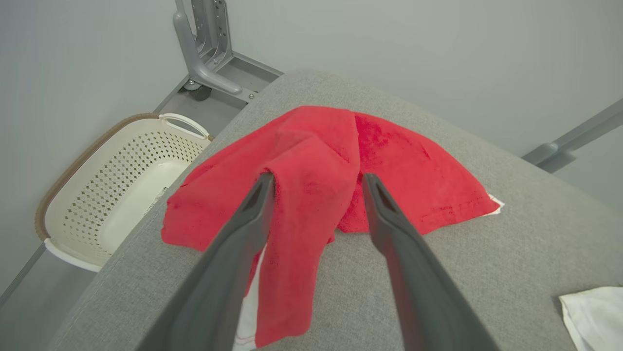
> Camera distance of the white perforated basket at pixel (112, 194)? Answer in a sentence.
The camera is separated from the white perforated basket at pixel (112, 194) by 52.0 centimetres.
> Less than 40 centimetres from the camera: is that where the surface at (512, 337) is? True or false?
True.
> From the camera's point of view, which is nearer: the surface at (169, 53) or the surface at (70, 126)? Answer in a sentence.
The nearer to the camera, of the surface at (169, 53) and the surface at (70, 126), is the surface at (70, 126).
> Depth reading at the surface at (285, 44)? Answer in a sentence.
The depth of the surface at (285, 44) is 65.8 centimetres.
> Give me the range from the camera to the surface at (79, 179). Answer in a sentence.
Relative to the camera, the surface at (79, 179) sits at a depth of 44.7 centimetres.
